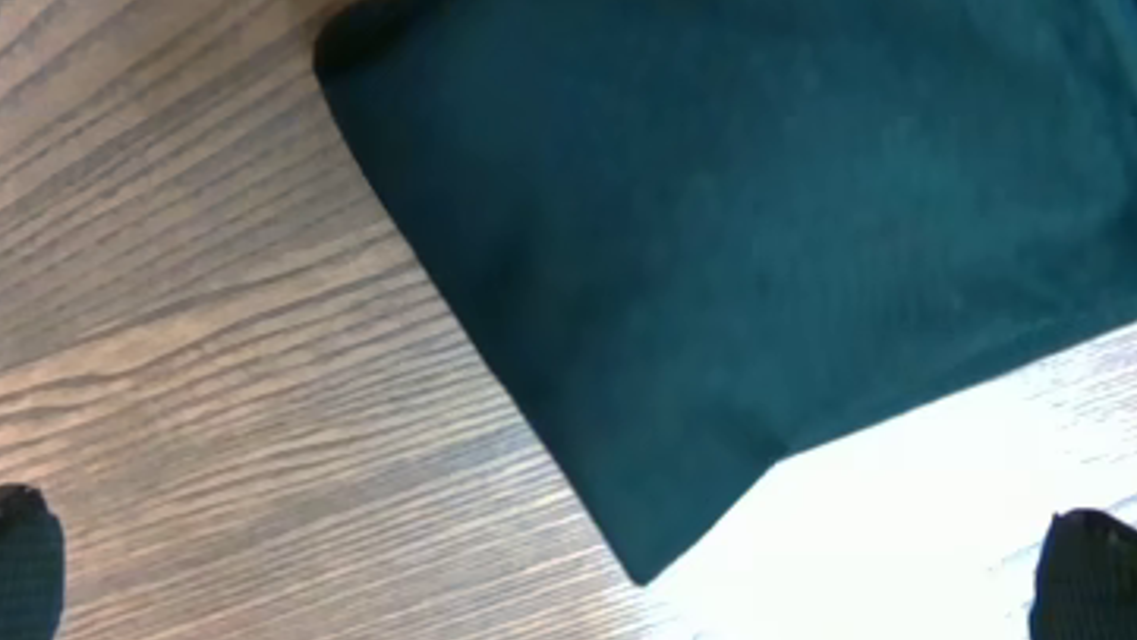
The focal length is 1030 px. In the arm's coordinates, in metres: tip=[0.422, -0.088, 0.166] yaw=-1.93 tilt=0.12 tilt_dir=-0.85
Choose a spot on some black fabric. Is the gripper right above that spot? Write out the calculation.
Black fabric: pixel (1003, 4)
Where the gripper would land: (513, 84)
Offset right in the picture ≈ 0.122 m
Offset up in the picture ≈ 0.020 m
Picture right, in the arm's axes = (cos(yaw), sin(yaw)) = (cos(-1.93), sin(-1.93)) = (-0.352, -0.936)
Picture up, in the arm's axes = (-sin(yaw), cos(yaw)) = (0.936, -0.352)
Move = offset right × picture right + offset up × picture up = 0.122 × (-0.352, -0.936) + 0.020 × (0.936, -0.352) = (-0.024, -0.121) m
New position = tip + move = (0.422, -0.088) + (-0.024, -0.121) = (0.398, -0.209) m
Length of the move = √((-0.024)² + (-0.121)²) = 0.123 m
Lined up (within 0.02 m)? 0.123 ≥ 0.02, so no
